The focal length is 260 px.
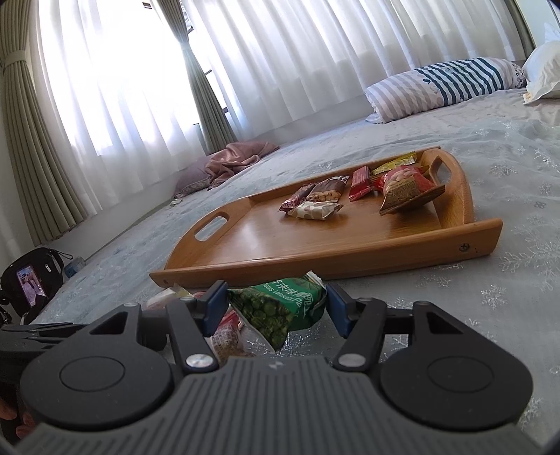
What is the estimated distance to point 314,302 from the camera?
0.126 metres

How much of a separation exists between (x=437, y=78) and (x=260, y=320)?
1324 millimetres

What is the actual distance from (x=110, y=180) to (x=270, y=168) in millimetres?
803

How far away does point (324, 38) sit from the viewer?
4.419 feet

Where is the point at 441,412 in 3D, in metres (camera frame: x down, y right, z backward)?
(0.038, 0.033, -0.034)

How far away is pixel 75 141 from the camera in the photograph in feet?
3.013

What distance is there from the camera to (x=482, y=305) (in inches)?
4.31

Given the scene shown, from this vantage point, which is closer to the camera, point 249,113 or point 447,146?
point 447,146

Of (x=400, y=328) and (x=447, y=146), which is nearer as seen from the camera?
(x=400, y=328)

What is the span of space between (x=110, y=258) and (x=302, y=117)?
1.453m

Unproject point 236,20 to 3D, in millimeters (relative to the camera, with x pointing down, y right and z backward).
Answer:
(-1483, -295, -1453)

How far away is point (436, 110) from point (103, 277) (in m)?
1.259

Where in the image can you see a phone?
(32,280)

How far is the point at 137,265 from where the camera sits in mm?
473

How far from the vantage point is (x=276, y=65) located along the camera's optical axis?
5.066 feet

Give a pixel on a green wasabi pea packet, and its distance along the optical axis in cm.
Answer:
(280, 308), 12.1 cm

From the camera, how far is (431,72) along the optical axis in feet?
3.181

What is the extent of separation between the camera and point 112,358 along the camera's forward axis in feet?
0.165

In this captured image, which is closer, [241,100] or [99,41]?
[99,41]
